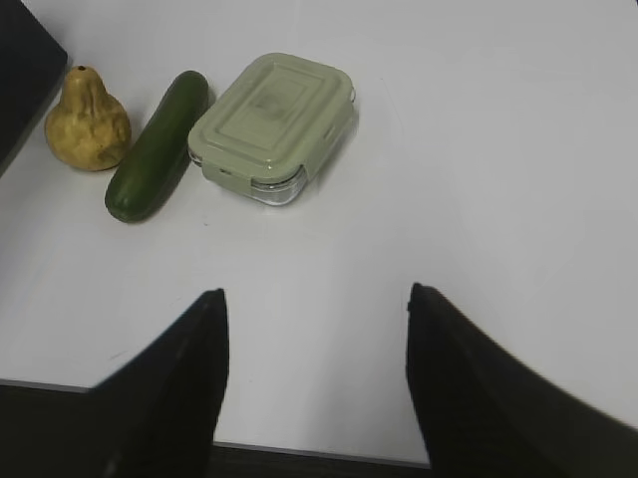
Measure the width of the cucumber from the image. That'd be about 5.0 centimetres.
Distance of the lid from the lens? Its depth is about 39.0 centimetres.
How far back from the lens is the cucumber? That's 41.1 centimetres.
